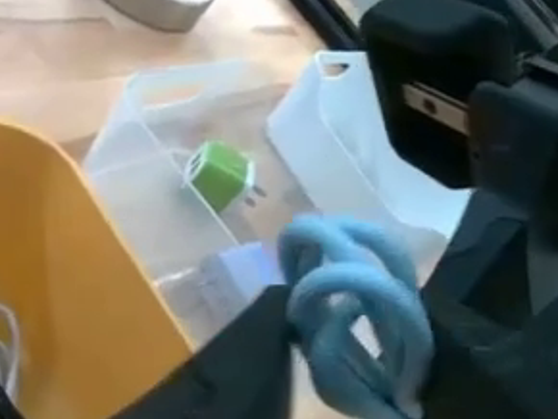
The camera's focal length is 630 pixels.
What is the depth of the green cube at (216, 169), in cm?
42.7
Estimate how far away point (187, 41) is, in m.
0.575
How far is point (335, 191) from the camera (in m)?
0.519
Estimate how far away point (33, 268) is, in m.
0.284
